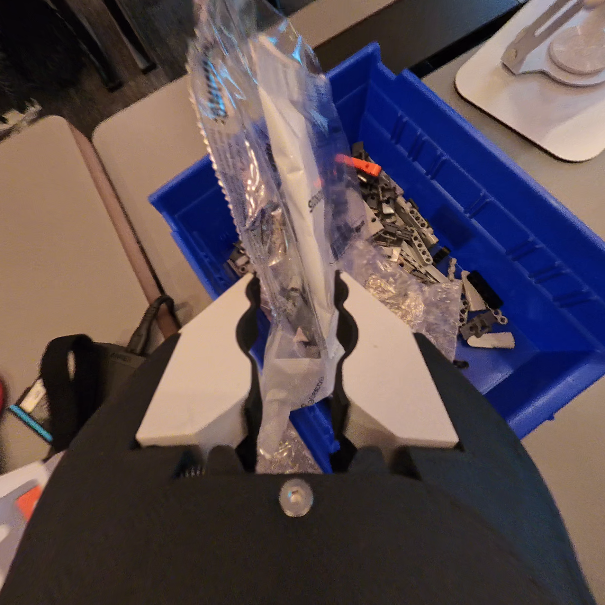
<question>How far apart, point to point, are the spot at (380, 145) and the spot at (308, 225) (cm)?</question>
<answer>18.4</answer>
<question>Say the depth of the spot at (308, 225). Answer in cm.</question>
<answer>14.0</answer>
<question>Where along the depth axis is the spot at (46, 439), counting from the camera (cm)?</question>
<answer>22.9</answer>
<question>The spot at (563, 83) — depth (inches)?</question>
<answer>12.0</answer>
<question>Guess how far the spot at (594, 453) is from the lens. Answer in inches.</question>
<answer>9.2</answer>
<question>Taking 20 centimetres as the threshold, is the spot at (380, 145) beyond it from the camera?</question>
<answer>yep</answer>
